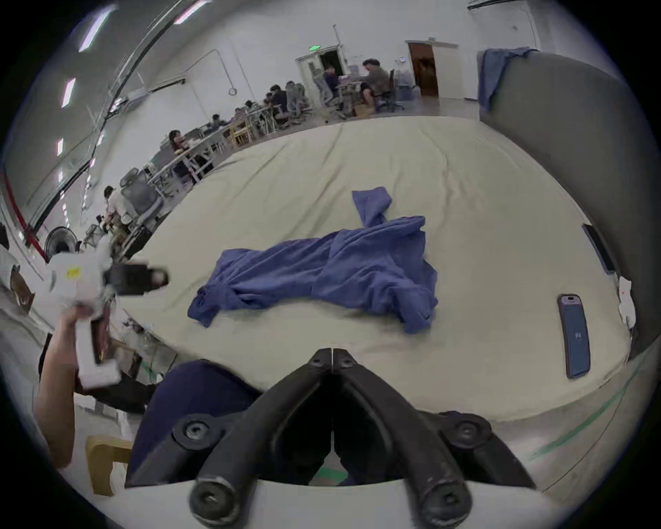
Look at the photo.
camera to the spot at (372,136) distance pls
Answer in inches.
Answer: ~29.9 in
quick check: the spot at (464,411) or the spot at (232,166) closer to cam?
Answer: the spot at (464,411)
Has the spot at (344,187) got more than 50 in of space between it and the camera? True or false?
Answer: false
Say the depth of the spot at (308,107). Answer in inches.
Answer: ~165.1 in
